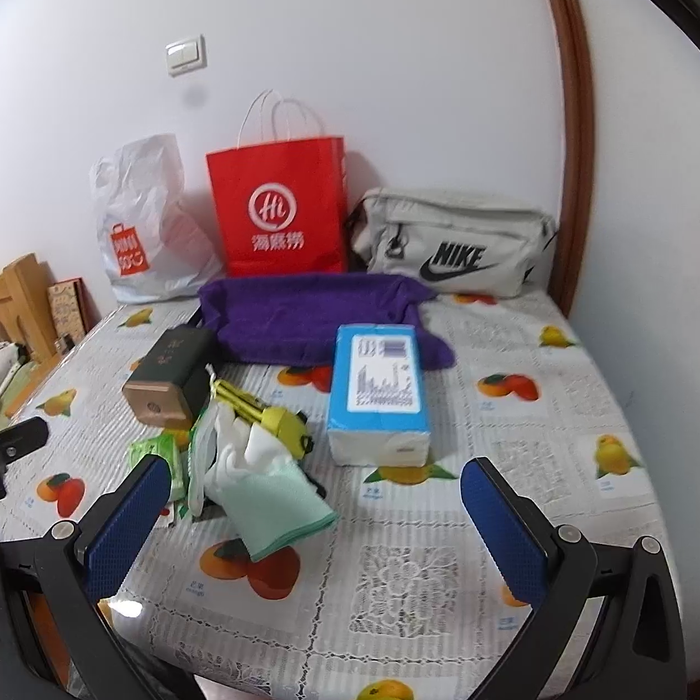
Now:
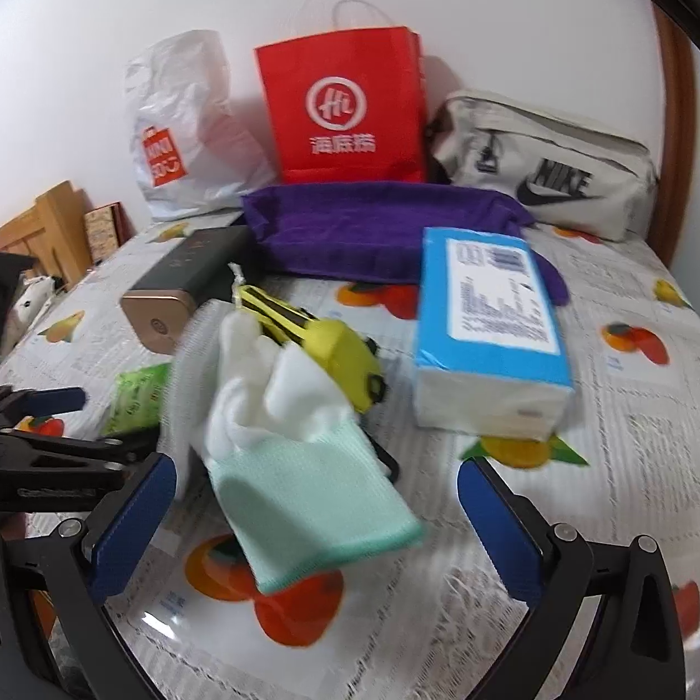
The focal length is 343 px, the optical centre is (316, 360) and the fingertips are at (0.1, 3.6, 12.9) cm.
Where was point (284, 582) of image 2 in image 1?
[265, 552]
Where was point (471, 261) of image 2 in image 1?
[367, 353]
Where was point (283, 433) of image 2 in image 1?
[255, 471]
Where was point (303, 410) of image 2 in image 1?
[266, 459]
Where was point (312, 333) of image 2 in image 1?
[265, 415]
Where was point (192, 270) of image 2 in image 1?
[178, 368]
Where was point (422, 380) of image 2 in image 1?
[332, 437]
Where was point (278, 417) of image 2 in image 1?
[252, 463]
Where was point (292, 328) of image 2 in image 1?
[252, 411]
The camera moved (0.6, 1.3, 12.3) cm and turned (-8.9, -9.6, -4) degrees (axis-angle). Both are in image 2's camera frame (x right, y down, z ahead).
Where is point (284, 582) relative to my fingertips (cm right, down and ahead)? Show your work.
Same point in image 1: (265, 552)
Lens distortion: large, but it has little effect on this depth
With the camera's turn undone = (265, 552) rotated by (8.9, 9.6, 4) degrees = (314, 483)
Parallax in y = 483 − 582 = -99 px
Pixels from centre = 483 − 360 = 123 px
Depth = (focal length × move down − pixels from centre × move ahead) / parallax = (343 × 1.3 − 123 × 12.3) / (-99) = (445.9 − 1512.9) / (-99) = -1067 / (-99) = 10.8 cm
Right of the camera ≈ -1.2 cm
Down from the camera ≈ 8.3 cm
Offset = (right, down, depth) − fingertips = (-1.2, 8.3, 10.8) − (0.1, 3.6, 12.9) = (-1.3, 4.7, -2.1) cm
Would the fingertips close on that exact spot? no
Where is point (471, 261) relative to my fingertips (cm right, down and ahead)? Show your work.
Same point in image 1: (367, 353)
Lens distortion: too large to triangulate
Estimated depth ≈ 21.4 cm
Right of the camera ≈ 10.8 cm
Down from the camera ≈ -6.9 cm
Offset = (right, down, depth) − fingertips = (10.8, -6.9, 21.4) − (0.1, 3.6, 12.9) = (10.7, -10.5, 8.5) cm
Would the fingertips close on that exact spot? no
